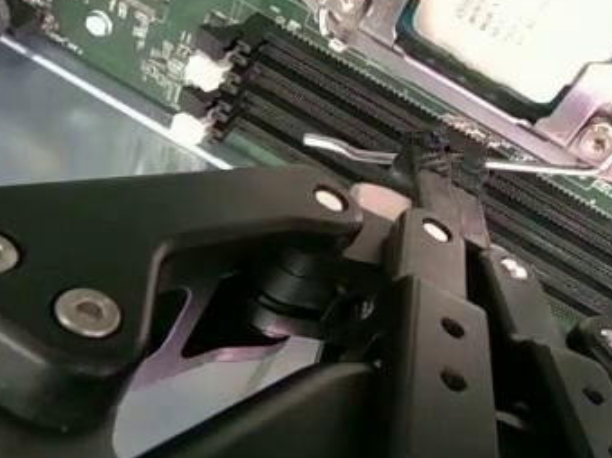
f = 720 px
Q1. Which of the spot at pixel <333, 298> or the spot at pixel <361, 51> is the shorter distance from the camera? Reply in plain English.
A1. Going with the spot at pixel <333, 298>.

Q2. Which of the spot at pixel <340, 137> or the spot at pixel <197, 291> is the shorter distance from the camera? Reply in plain English.
A2. Going with the spot at pixel <197, 291>.

Q3. Which of the spot at pixel <345, 110> or the spot at pixel <116, 80> is the shorter distance from the camera? Reply in plain English.
A3. Going with the spot at pixel <345, 110>.

Q4. What's the distance to the spot at pixel <29, 4> from the camera position (centimetres)? Reply in plain English.
A4. Somewhere near 22.0 centimetres.

